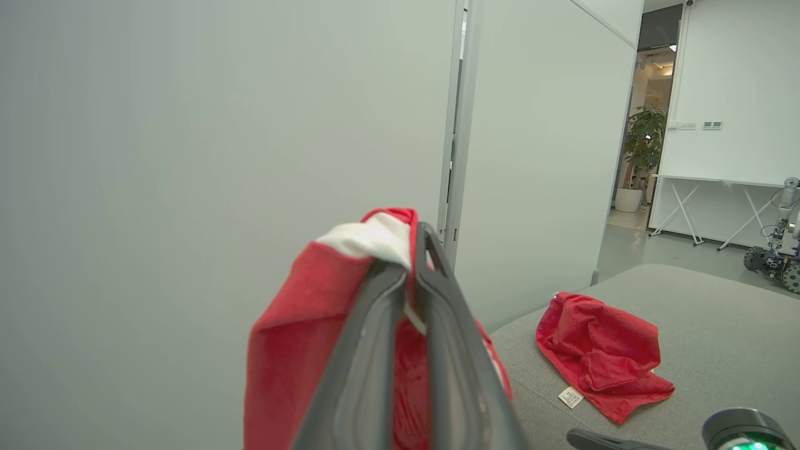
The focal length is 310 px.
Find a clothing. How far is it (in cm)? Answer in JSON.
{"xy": [598, 342], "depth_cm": 47.3}
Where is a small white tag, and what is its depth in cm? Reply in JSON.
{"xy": [570, 395], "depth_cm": 45.4}
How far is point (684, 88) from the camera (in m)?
3.101
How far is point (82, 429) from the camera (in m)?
0.440
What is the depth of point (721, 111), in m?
2.823
